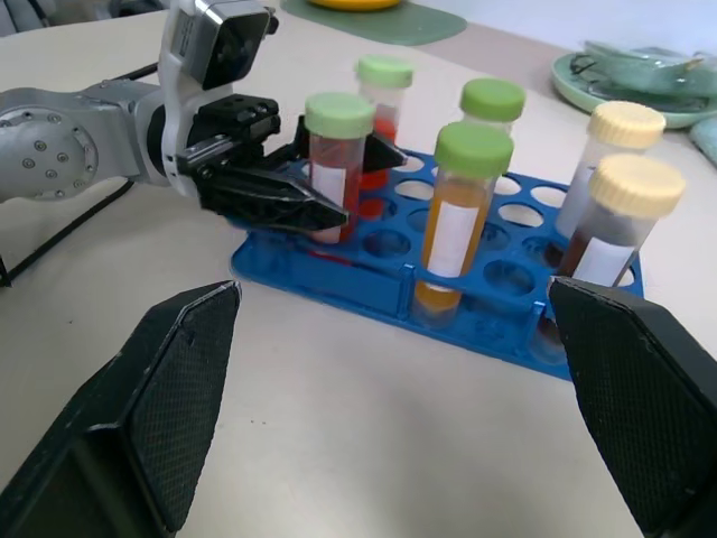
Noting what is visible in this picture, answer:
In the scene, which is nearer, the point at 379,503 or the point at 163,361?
the point at 163,361

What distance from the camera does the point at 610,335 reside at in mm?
76

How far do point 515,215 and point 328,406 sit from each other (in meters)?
0.17

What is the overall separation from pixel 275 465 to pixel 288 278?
4.40 inches

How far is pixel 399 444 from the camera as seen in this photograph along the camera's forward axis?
0.704ft

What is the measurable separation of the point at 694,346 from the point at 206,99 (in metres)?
0.24

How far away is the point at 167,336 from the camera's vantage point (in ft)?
0.22

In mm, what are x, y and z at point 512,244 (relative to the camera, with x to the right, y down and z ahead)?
(93, -14, 259)

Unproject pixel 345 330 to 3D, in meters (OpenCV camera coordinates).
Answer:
(-0.005, 0.037, 0.267)

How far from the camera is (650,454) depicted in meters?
0.07

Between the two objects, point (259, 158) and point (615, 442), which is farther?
point (259, 158)

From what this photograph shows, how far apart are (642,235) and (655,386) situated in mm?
147

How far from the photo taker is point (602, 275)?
203 mm

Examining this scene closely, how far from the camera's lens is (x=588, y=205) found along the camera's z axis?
19.8 centimetres

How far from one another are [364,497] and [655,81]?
1.684 feet

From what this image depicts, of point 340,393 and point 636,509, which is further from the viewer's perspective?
point 340,393

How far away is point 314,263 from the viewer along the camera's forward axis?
0.26 meters

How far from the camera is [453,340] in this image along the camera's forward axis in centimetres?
24.9

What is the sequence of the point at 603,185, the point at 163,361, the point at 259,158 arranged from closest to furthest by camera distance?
1. the point at 163,361
2. the point at 603,185
3. the point at 259,158

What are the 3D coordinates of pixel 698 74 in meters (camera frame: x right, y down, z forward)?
(0.360, -0.203, 0.459)

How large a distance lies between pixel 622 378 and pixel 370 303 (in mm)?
190

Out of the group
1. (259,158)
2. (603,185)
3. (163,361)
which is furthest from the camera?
(259,158)

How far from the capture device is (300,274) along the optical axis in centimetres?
26.5
